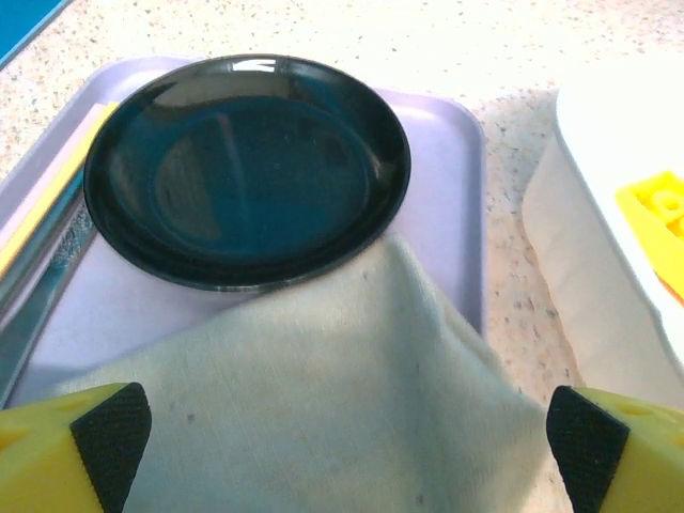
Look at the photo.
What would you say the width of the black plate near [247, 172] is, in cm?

The real width of the black plate near [247, 172] is roughly 14.7 cm.

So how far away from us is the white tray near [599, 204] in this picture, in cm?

From the viewpoint of this photo, the white tray near [599, 204] is 13.2 cm away.

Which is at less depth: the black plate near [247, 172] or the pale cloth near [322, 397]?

Looking at the black plate near [247, 172] and the pale cloth near [322, 397], what sits nearer the lens is the pale cloth.

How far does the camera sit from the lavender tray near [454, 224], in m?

The depth of the lavender tray near [454, 224] is 0.202 m.

